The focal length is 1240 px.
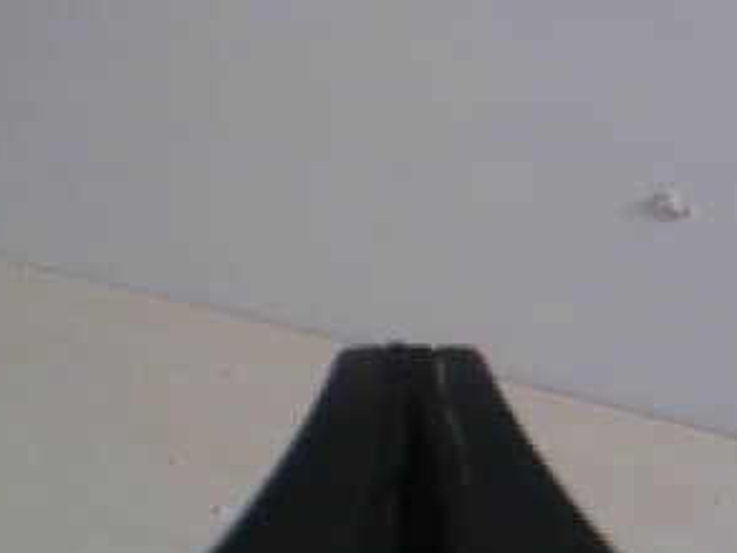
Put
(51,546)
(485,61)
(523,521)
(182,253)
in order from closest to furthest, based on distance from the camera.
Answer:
1. (523,521)
2. (51,546)
3. (485,61)
4. (182,253)

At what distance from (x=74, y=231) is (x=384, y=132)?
187 mm

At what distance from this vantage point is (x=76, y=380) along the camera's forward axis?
0.63 m

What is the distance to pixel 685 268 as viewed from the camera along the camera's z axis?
675 millimetres

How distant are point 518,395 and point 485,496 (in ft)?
2.07

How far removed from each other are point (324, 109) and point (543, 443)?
21.0 cm

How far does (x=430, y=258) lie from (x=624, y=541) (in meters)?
0.18

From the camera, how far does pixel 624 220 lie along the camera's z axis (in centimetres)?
66.4

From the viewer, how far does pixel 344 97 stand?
2.123ft

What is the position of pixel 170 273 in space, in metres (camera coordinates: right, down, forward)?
(-0.112, -0.002, 0.711)

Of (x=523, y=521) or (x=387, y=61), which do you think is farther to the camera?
(x=387, y=61)

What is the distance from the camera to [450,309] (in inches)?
27.71

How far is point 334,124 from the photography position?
2.150 feet

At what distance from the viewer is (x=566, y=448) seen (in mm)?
670

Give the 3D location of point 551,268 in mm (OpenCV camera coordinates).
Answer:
(100, -4, 684)

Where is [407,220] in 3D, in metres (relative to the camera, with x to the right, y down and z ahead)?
(0.021, -0.030, 0.679)

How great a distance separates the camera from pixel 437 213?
0.68 metres

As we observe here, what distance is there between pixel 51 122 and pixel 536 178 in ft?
0.86

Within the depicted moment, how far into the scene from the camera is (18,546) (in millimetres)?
507

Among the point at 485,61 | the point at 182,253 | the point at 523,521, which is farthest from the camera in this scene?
the point at 182,253

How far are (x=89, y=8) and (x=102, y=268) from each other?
15.4cm

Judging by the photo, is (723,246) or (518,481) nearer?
(518,481)

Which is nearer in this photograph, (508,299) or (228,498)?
(228,498)
